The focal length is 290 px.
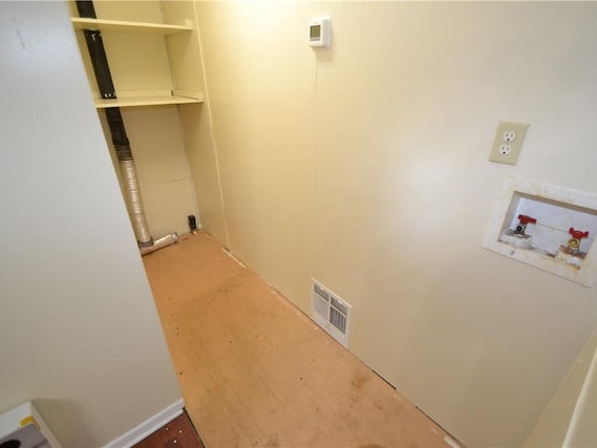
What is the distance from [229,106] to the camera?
2042 millimetres

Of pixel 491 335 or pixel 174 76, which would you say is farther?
pixel 174 76

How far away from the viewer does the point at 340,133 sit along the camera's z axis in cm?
136

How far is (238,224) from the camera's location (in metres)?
2.48

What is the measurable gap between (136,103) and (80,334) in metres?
1.64

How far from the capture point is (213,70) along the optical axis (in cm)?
208

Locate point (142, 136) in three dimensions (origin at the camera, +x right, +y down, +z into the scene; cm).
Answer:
(-135, -76, 261)

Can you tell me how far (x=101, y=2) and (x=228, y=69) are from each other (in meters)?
1.13

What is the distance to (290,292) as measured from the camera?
2.15m

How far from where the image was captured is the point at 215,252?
284cm

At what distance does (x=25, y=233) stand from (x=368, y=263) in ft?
4.18

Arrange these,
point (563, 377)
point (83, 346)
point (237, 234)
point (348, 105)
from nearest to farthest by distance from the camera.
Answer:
1. point (563, 377)
2. point (83, 346)
3. point (348, 105)
4. point (237, 234)

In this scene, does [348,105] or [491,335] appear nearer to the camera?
[491,335]

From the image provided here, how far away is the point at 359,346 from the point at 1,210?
1.63 metres

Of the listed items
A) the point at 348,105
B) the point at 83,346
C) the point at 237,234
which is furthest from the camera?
the point at 237,234

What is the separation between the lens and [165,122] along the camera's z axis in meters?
2.69

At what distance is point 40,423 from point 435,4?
6.12ft

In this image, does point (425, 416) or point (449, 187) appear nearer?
point (449, 187)

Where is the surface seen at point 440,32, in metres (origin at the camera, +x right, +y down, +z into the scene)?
(0.45, -0.61, 0.93)

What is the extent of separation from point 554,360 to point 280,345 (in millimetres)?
1352

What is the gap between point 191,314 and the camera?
2.10m

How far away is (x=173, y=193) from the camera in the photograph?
9.68 feet

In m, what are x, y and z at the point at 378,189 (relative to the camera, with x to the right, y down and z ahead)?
(0.35, -0.15, 1.28)
